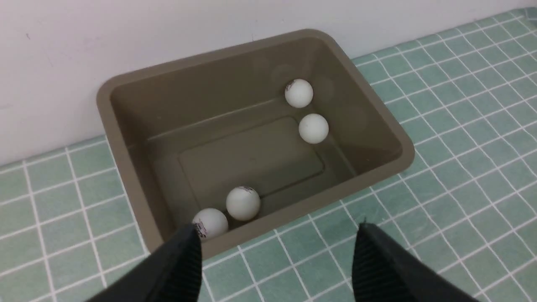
Q1. the table tennis ball seen at (x=314, y=124) how wide
Give it in centimetres. Leave out the unit.
A1. 3.9

Q2. Tell me if the box is wider than 40 centimeters. Return a boolean.
A2. False

